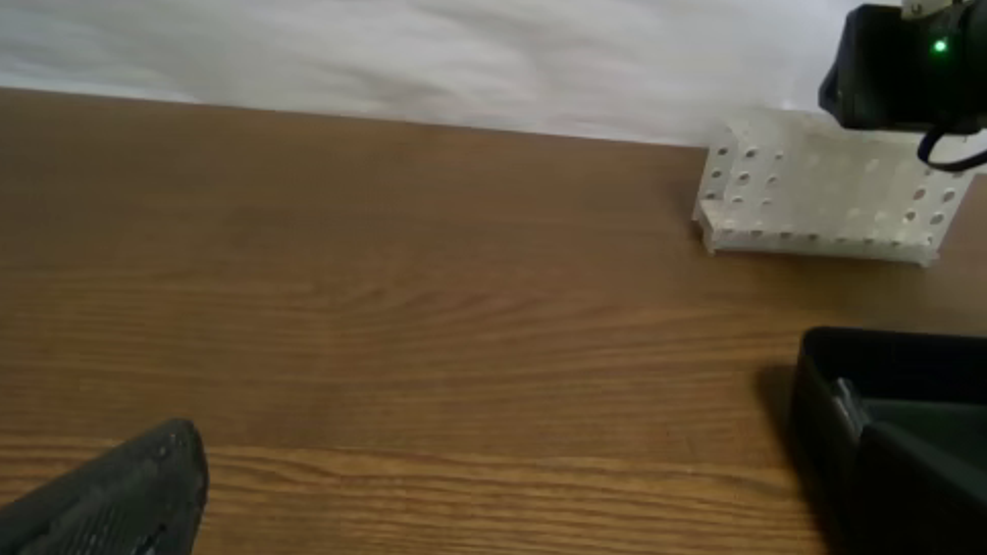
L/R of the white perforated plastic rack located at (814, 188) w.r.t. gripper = right
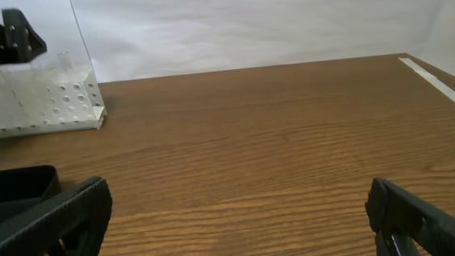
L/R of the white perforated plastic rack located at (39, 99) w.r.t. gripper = left
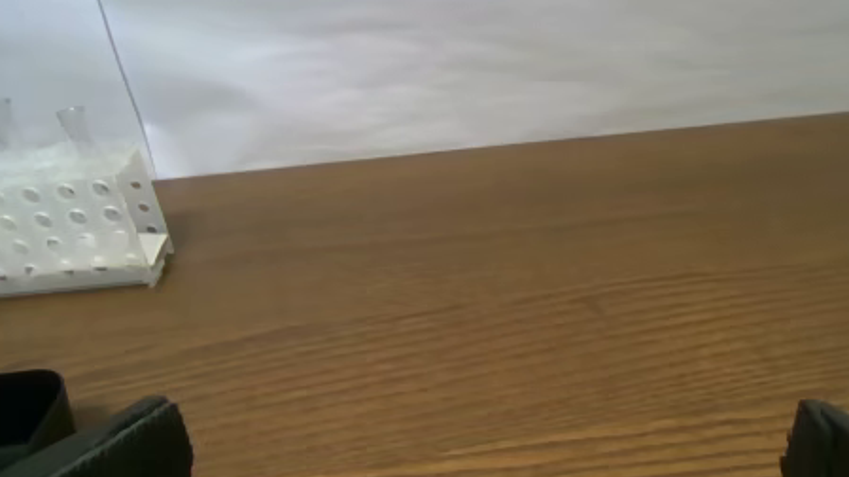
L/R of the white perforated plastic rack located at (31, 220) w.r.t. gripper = left
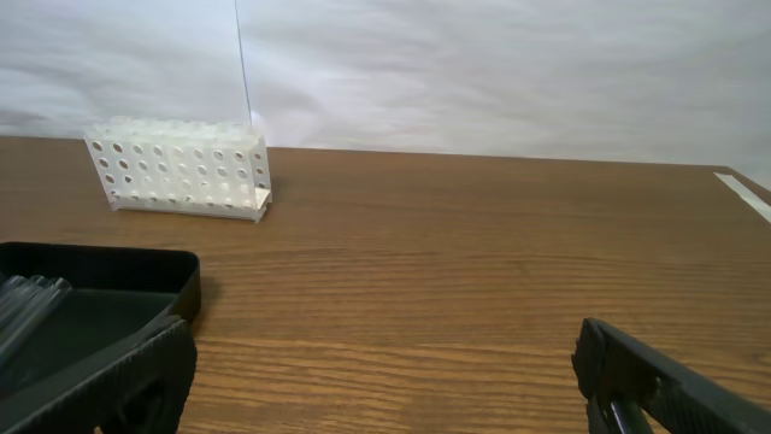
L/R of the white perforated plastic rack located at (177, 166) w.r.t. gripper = left
